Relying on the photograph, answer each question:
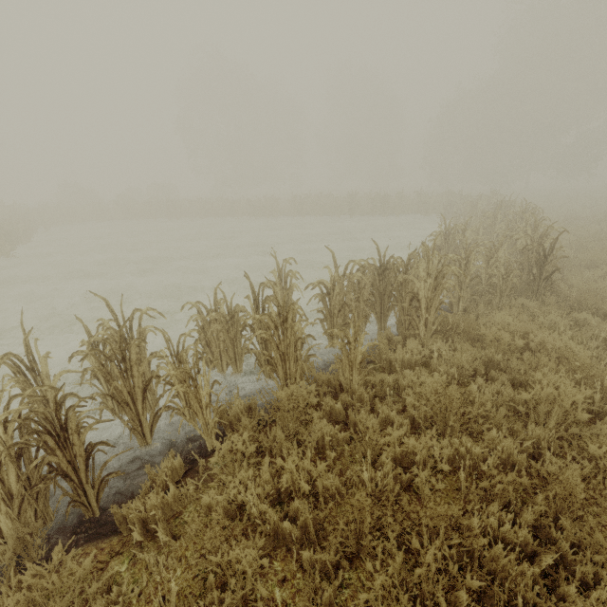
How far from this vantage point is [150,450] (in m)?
4.02

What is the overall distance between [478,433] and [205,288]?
9587mm

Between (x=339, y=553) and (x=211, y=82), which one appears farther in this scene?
(x=211, y=82)

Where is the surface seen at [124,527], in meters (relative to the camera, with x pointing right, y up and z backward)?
(-1.75, -2.20, -2.97)

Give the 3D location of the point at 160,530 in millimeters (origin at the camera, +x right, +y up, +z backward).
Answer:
(-1312, -2087, -2789)

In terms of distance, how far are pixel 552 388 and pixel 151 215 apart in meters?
30.0

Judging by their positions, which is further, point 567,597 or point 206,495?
point 206,495

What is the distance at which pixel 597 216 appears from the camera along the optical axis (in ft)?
55.7

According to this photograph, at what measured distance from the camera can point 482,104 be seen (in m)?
33.8

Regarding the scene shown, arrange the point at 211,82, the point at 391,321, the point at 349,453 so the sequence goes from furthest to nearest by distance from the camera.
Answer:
the point at 211,82 > the point at 391,321 > the point at 349,453

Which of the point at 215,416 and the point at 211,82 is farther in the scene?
the point at 211,82

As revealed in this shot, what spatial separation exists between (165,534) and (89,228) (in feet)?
95.4

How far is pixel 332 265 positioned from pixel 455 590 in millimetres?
11633

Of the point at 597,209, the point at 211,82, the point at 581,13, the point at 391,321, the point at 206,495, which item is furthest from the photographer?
the point at 211,82

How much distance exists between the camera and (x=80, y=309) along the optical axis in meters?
9.66

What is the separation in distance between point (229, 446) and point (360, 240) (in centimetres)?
1589

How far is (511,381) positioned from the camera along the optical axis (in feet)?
16.0

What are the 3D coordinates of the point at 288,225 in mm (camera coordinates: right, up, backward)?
(-1117, 5946, -23062)

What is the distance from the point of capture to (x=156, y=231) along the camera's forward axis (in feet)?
74.2

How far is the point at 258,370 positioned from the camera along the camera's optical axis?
5715 millimetres
